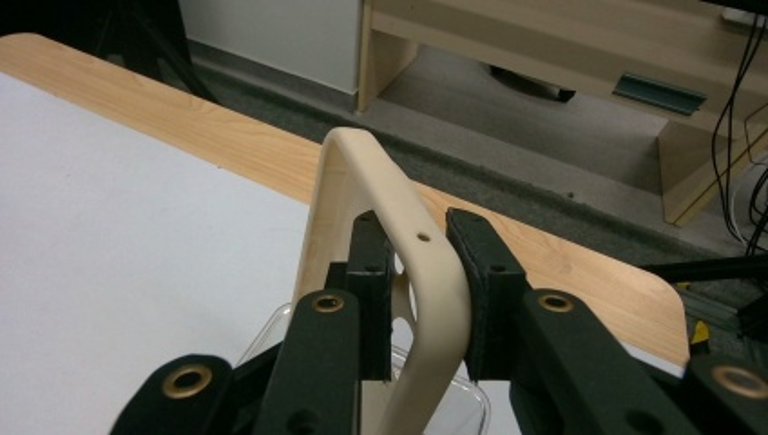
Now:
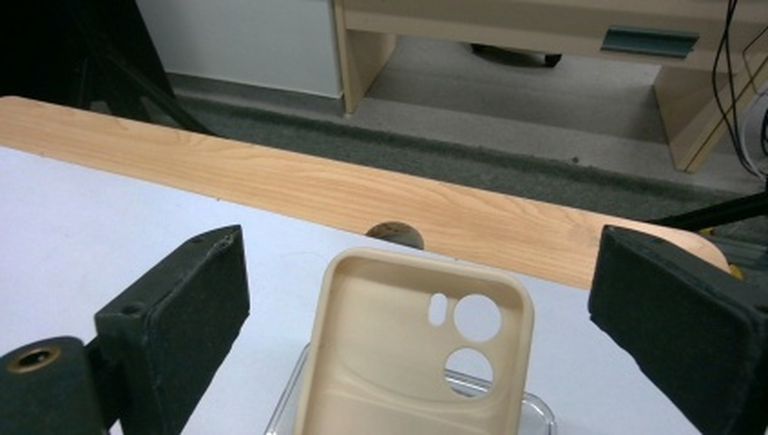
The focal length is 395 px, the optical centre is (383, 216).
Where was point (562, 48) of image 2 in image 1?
[576, 85]
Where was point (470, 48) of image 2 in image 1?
[488, 69]
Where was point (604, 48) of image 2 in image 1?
[615, 92]
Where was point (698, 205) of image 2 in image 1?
[679, 259]
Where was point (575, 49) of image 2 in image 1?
[588, 89]
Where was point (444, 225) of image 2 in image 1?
hidden
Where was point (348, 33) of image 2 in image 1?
[373, 33]
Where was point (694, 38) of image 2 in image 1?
[702, 99]
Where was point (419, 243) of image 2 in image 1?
hidden
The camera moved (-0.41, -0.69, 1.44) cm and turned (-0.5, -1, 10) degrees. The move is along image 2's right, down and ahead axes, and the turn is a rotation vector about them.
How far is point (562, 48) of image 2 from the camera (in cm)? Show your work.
Same point in image 1: (576, 85)
Lens distortion: small
With the camera's turn undone = (576, 85) rotated by (0.5, 1, -10) degrees = (559, 48)
Disparity in x = 559 - 562 = -3 px, too small to triangulate
Depth by eye: about 111.9 cm
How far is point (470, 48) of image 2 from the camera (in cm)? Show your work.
Same point in image 1: (488, 69)
Lens distortion: small
With the camera's turn undone = (488, 69) rotated by (0.5, 1, -10) degrees = (468, 48)
Disparity in x = 468 - 470 = -2 px, too small to triangulate
Depth by eye: about 189.1 cm
